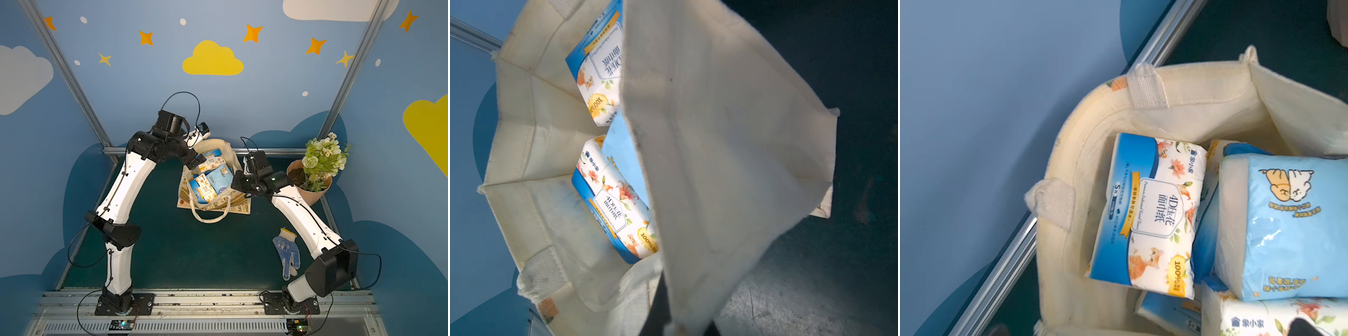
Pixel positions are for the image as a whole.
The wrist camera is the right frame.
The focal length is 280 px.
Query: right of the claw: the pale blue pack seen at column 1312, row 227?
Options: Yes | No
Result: Yes
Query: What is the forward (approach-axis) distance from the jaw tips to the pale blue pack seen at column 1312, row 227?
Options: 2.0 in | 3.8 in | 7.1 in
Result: 3.8 in
